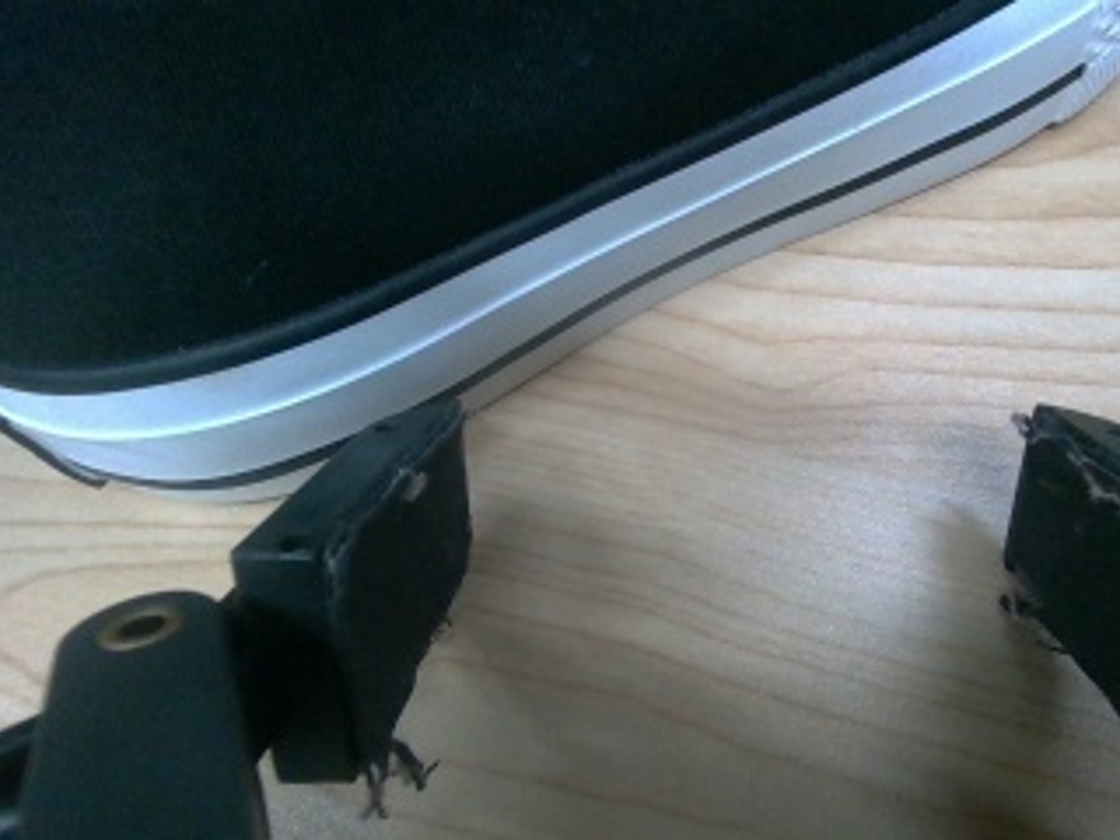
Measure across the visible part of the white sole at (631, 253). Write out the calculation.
True size ≈ 17.0 cm
Opposite edges: (44, 448), (1091, 101)
Size in the image = sqrt((1091 - 44)^2 + (448 - 101)^2) = 1103 px
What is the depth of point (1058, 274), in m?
0.128
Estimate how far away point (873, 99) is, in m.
0.109
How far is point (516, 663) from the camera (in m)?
0.099
